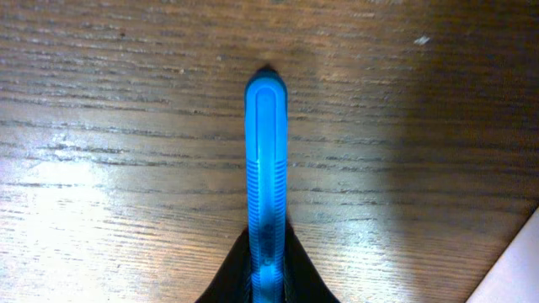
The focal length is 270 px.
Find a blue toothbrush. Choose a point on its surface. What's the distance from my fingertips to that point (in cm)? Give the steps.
Where the fingertips would meet: pixel (267, 248), depth: about 9.5 cm
Blue toothbrush: pixel (266, 98), depth: about 6.8 cm
Ahead = object depth - fingertip depth = 6.8 - 9.5 = -2.7 cm
Right of the fingertips: about 0.0 cm
Down from the fingertips: about -4.7 cm
Straight-line distance = sqrt(ahead^2 + right^2 + down^2) = sqrt((-2.7)^2 + 0.0^2 + (-4.7)^2) = 5.4 cm
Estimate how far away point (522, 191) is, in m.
0.086
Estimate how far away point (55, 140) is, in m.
0.078
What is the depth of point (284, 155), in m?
0.072
